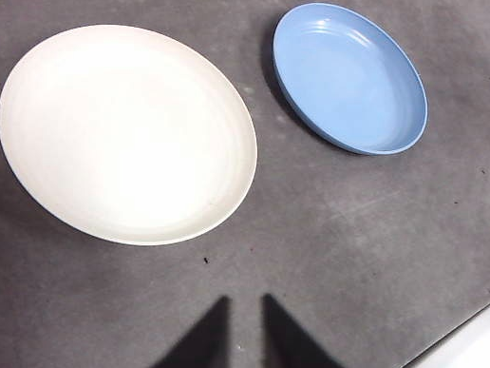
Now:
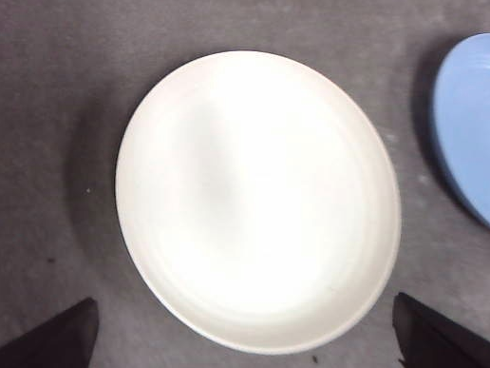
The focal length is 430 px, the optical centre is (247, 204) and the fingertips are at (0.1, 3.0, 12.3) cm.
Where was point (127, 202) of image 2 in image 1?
[13, 148]
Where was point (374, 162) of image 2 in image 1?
[234, 106]
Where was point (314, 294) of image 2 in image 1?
[196, 207]
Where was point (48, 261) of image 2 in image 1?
out of view
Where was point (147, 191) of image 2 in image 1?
[31, 139]
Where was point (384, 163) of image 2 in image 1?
[241, 106]
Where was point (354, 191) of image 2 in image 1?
[220, 130]
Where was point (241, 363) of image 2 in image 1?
[138, 268]
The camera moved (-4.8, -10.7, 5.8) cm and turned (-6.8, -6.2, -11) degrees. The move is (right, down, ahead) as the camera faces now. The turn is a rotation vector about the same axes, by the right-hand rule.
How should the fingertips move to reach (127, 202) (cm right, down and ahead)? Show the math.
Same point in image 1: (13, 148)
Lens distortion: small
Without the rotation = (13, 148) rotated by (6.8, 6.2, 11) degrees = (84, 61)
Shift in y = 61 - 202 = -141 px
Pixels from centre = 61 - 204 = -143 px
Depth = (focal length × move down - pixels from centre × move ahead) / shift = (430 × (-10.7) - (-143) × 5.8) / (-141) = (-4601 - (-829.4)) / (-141) = -3771.6 / (-141) = 26.7 cm
Right of the camera = (x - centre x) × depth / focal length = (127 - 247) × 26.7 / 430 = -7.5 cm
Down from the camera = (y - centre y) × depth / focal length = (202 - 204) × 26.7 / 430 = -0.1 cm
From the fingertips = (right, down, depth) - fingertips = (-7.5, -0.1, 26.7) - (0.1, 3.0, 12.3) = (-7.6, -3.1, 14.4) cm
If I closed now, would that point be between the fingertips? no
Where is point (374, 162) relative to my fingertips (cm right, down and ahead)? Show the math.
Same point in image 1: (234, 106)
Lens distortion: small
Without the rotation = (234, 106) rotated by (6.8, 6.2, 11) degrees = (306, 54)
Shift in y = 54 - 162 = -108 px
Pixels from centre = 54 - 204 = -150 px
Depth = (focal length × move down - pixels from centre × move ahead) / shift = (430 × (-10.7) - (-150) × 5.8) / (-108) = (-4601 - (-870)) / (-108) = -3731 / (-108) = 34.5 cm
Right of the camera = (x - centre x) × depth / focal length = (374 - 247) × 34.5 / 430 = 10.2 cm
Down from the camera = (y - centre y) × depth / focal length = (162 - 204) × 34.5 / 430 = -3.4 cm
From the fingertips = (right, down, depth) - fingertips = (10.2, -3.4, 34.5) - (0.1, 3.0, 12.3) = (10.1, -6.4, 22.2) cm
If I closed now, would that point be between the fingertips? no
